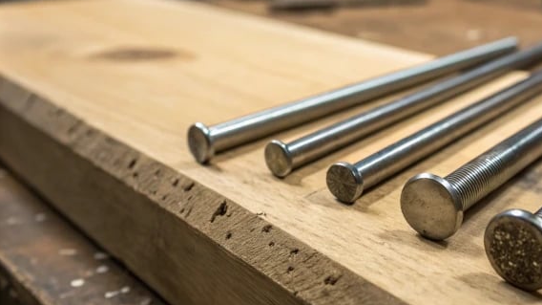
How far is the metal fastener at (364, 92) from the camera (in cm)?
20.5
